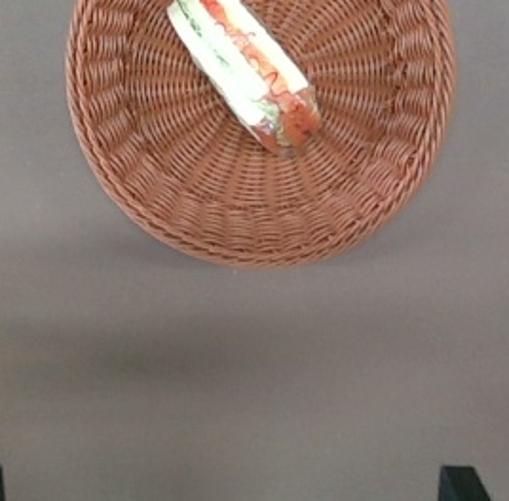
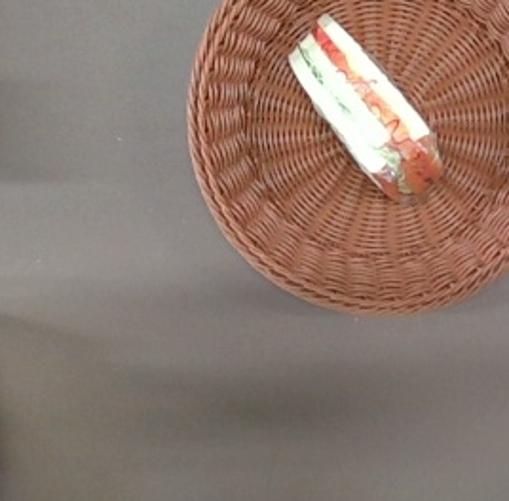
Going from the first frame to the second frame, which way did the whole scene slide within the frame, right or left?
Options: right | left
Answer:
right
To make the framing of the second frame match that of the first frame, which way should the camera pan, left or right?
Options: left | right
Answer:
right
